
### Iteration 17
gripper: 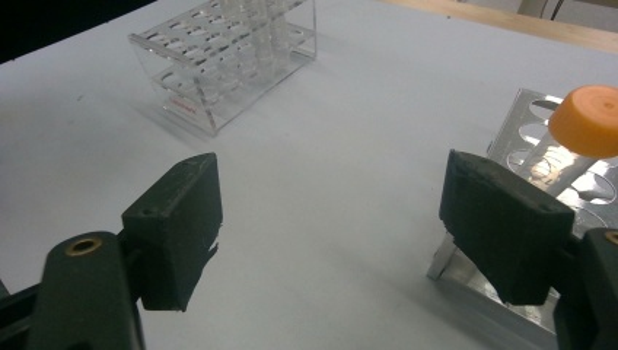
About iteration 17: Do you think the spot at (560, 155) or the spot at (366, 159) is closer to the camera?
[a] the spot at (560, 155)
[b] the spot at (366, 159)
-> a
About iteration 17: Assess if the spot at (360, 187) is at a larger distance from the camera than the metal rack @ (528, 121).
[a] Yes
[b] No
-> a

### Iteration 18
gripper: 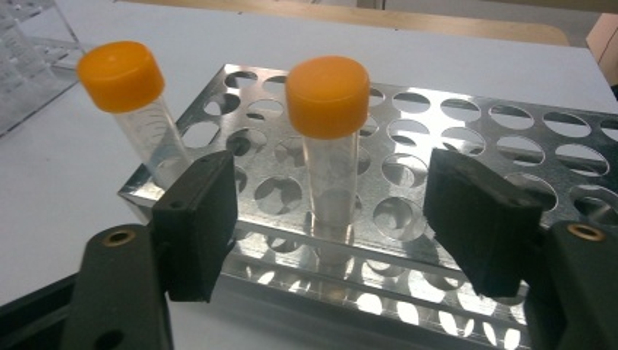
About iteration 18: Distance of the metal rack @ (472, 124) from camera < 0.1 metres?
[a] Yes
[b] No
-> b
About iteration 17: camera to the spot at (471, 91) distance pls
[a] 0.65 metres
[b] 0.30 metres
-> b
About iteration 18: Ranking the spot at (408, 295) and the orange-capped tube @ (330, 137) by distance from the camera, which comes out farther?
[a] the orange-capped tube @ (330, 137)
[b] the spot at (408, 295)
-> b
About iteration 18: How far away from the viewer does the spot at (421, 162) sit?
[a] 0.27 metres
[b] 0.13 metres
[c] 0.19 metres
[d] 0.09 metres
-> b
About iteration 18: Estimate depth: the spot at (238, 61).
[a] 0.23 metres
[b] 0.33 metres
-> b
